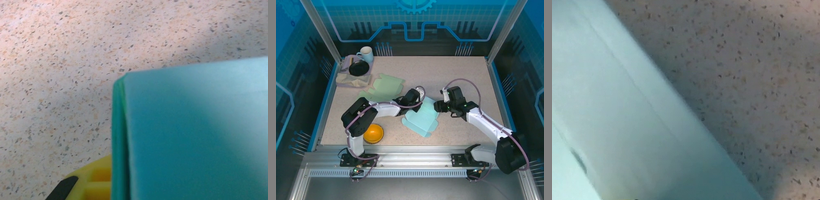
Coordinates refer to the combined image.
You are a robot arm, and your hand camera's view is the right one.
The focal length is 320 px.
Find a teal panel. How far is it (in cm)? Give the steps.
Position in the image: (624, 120)
Endpoints: (576, 155), (676, 92)
Apparent size = √((676 - 576)² + (155 - 92)²) = 118 px
Actual size ≈ 4.0 cm
Distance from the camera = focal length · actual size / apparent size = 320 · 4.0 / 118 = 10.8 cm
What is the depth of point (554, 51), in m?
0.119
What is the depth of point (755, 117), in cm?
20.4
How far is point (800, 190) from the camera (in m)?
0.189
